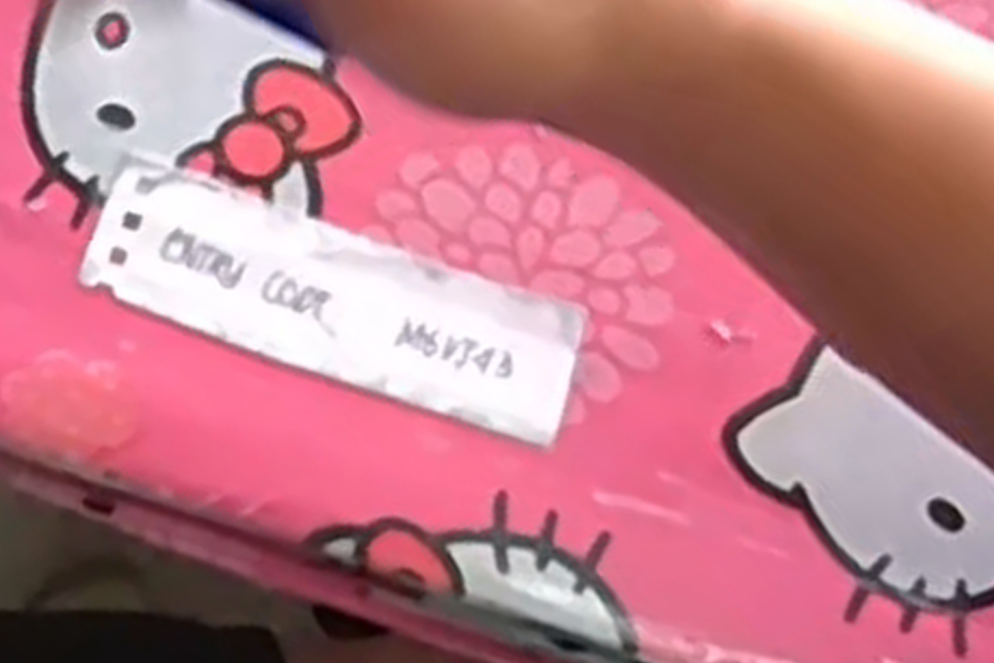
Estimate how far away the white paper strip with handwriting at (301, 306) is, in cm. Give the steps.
Edges: (96, 222), (575, 387)
Real span ≈ 10.9 cm
Span in pixels = √((575 - 96)² + (387 - 222)²) = 507 px
Focal length ≈ 1730 px
Depth = focal length × real span / span in pixels = 1730 × 10.9 / 507 = 37.2 cm
